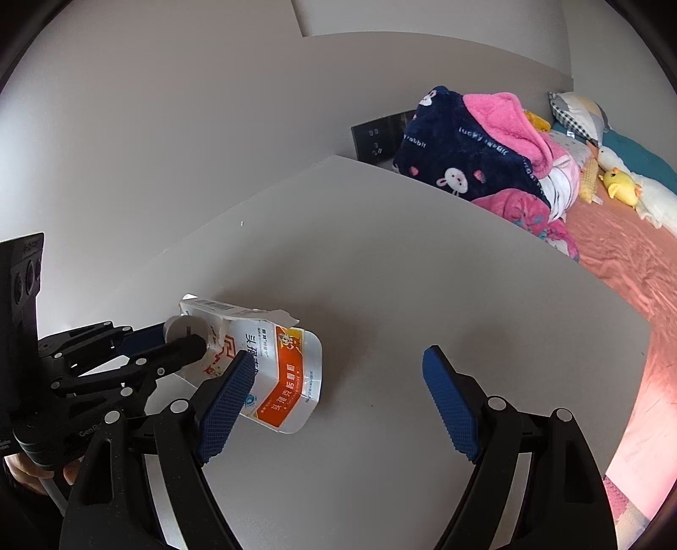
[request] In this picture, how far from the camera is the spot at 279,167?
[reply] approximately 36.7 cm
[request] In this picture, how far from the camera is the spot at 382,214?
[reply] approximately 25.3 cm
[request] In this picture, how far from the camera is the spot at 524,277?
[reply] approximately 16.4 cm
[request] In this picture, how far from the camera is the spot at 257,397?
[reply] approximately 13.9 cm
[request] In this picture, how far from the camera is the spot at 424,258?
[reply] approximately 20.1 cm
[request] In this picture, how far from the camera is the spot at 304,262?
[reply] approximately 23.1 cm
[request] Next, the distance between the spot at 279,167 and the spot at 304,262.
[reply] approximately 21.9 cm
